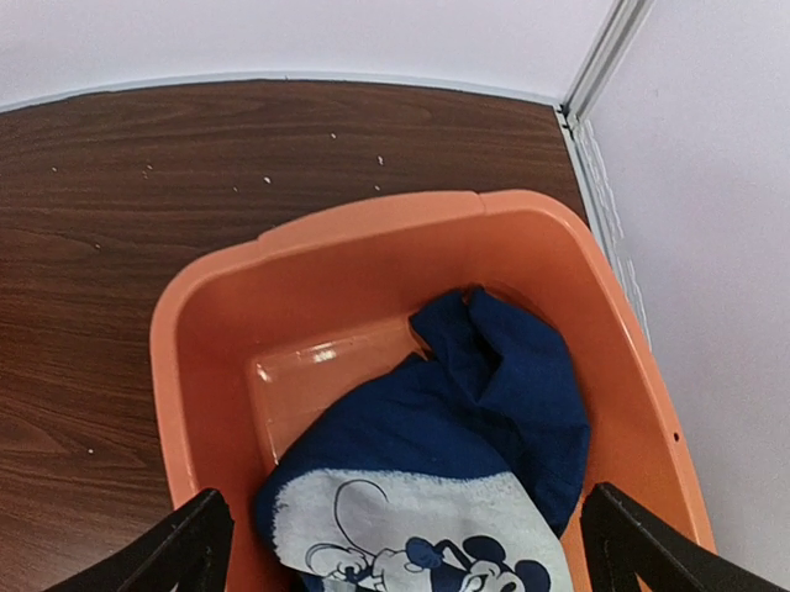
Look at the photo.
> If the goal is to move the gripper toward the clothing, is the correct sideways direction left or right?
right
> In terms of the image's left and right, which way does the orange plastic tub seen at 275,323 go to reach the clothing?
right
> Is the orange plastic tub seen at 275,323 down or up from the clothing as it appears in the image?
up
